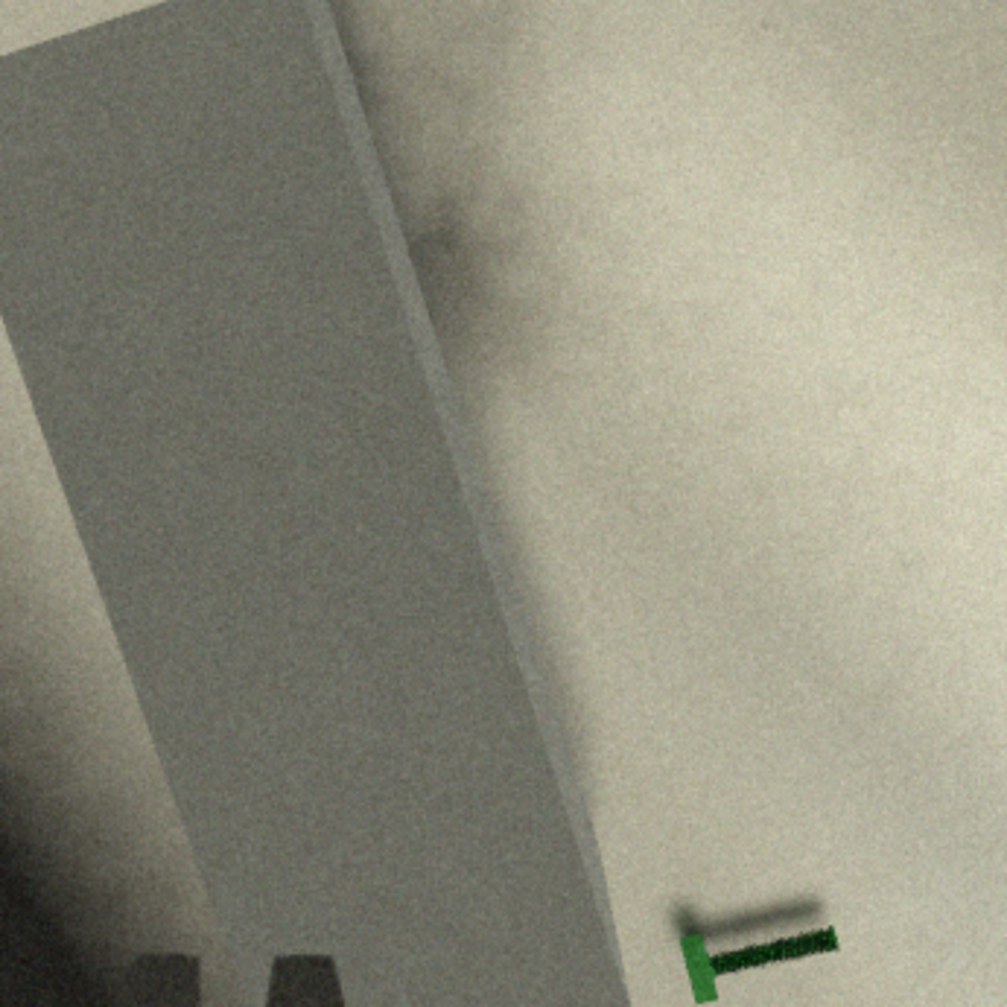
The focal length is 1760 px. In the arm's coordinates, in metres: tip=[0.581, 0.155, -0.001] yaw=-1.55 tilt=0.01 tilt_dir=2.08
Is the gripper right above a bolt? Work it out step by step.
Bolt: at (754, 955)
Going straight down, the gripper lands at: (314, 608)
Error right in the picture ≈ 0.063 m
Error up in the picture ≈ -0.068 m
Picture right, in the arm's axes = (cos(yaw), sin(yaw)) = (cos(-1.55), sin(-1.55)) = (0.021, -1.000)
Picture up, in the arm's axes = (-sin(yaw), cos(yaw)) = (1.000, 0.021)
Move = error right * picture right + error up * picture up = 0.063 * (0.021, -1.000) + (-0.068) * (1.000, 0.021) = (-0.067, -0.064) m
Goal = tip + move = (0.581, 0.155) + (-0.067, -0.064) = (0.514, 0.091) m
Distance to move = sqrt((-0.067)^2 + (-0.064)^2) = 0.093 m
Lined up (within 0.02 m)? 0.093 >= 0.02, so no
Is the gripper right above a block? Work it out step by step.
Block: at (281, 497)
Going straight down, the gripper lands at: (314, 608)
Error right in the picture ≈ -0.003 m
Error up in the picture ≈ 0.014 m
Picture right, in the arm's axes = (cos(yaw), sin(yaw)) = (cos(-1.55), sin(-1.55)) = (0.021, -1.000)
Picture up, in the arm's axes = (-sin(yaw), cos(yaw)) = (1.000, 0.021)
Move = error right * picture right + error up * picture up = -0.003 * (0.021, -1.000) + 0.014 * (1.000, 0.021) = (0.014, 0.003) m
Goal = tip + move = (0.581, 0.155) + (0.014, 0.003) = (0.595, 0.158) m
Distance to move = sqrt(0.014^2 + 0.003^2) = 0.014 m
Lined up (within 0.02 m)? 0.014 < 0.02, so yes
